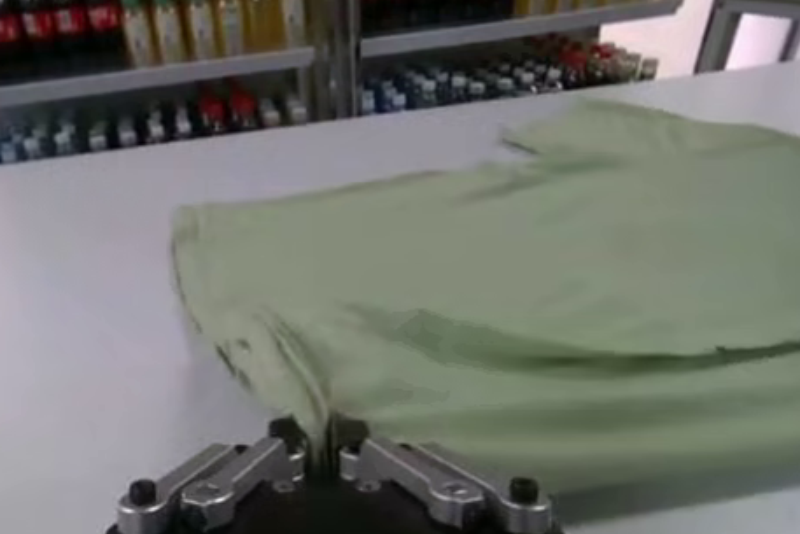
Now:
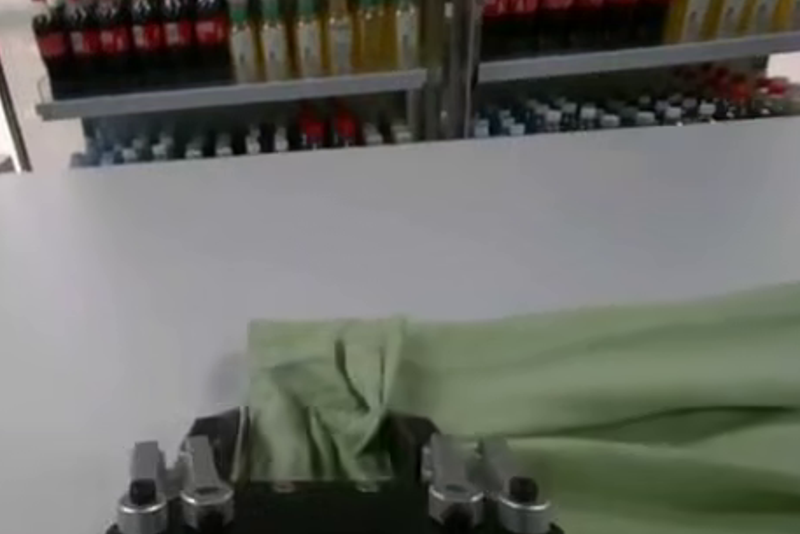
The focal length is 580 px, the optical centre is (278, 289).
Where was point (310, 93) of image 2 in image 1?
[207, 75]
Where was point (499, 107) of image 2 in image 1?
[382, 79]
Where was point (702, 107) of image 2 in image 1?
[550, 72]
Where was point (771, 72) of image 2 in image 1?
[601, 39]
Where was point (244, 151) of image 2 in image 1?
[148, 134]
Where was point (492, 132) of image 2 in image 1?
[377, 104]
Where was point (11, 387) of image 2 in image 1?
[12, 354]
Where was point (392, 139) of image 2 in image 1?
[288, 114]
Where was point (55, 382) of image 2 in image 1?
[49, 345]
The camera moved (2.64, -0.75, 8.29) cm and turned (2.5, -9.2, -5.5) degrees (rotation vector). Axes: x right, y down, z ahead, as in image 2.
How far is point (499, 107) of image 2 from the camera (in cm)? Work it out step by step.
Same point in image 1: (382, 79)
Lens distortion: small
Without the rotation = (382, 79) rotated by (-2.5, 9.2, 5.5) degrees = (499, 114)
Shift in y = 114 - 107 = 7 px, too small to triangulate
Estimated depth ~ 148.6 cm
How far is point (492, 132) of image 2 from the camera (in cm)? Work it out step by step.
Same point in image 1: (377, 104)
Lens distortion: small
Without the rotation = (377, 104) rotated by (-2.5, 9.2, 5.5) degrees = (491, 139)
Shift in y = 139 - 132 = 7 px, too small to triangulate
Estimated depth ~ 140.9 cm
